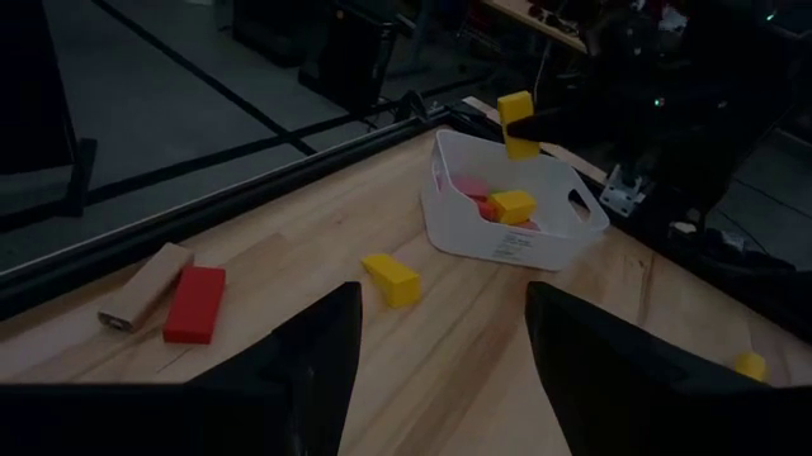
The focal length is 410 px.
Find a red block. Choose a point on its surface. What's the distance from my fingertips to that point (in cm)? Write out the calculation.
Where the fingertips would meet: pixel (446, 303), depth ≈ 11.0 cm
Red block: pixel (196, 303), depth ≈ 30.1 cm
Forward = object depth - fingertip depth = 30.1 - 11.0 = 19.1 cm
Right of the fingertips ≈ -16.7 cm
Down from the fingertips ≈ 3.4 cm
Straight-line distance = √(forward² + right² + down²) = √(19.1² + (-16.7)² + 3.4²) = 25.6 cm
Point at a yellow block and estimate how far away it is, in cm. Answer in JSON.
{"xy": [396, 279], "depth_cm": 37.3}
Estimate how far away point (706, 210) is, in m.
0.567
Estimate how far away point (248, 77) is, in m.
2.493
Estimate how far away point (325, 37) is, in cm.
243.9
